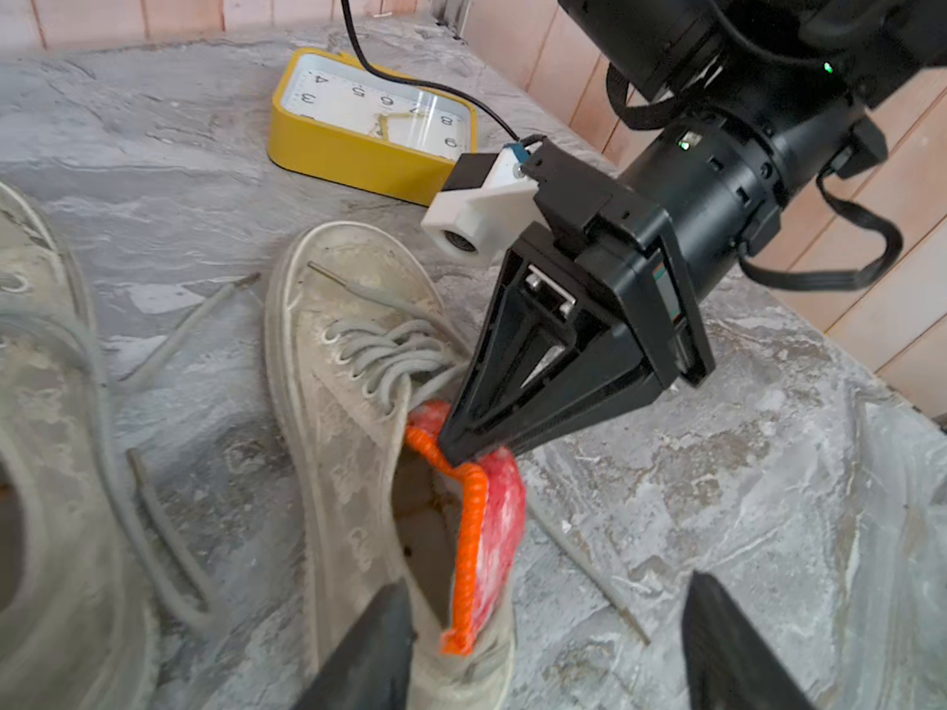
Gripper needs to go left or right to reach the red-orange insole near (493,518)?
left
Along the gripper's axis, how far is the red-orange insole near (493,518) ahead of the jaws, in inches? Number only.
3.0
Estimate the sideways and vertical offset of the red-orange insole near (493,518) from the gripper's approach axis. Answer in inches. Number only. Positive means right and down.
[-0.7, 2.6]
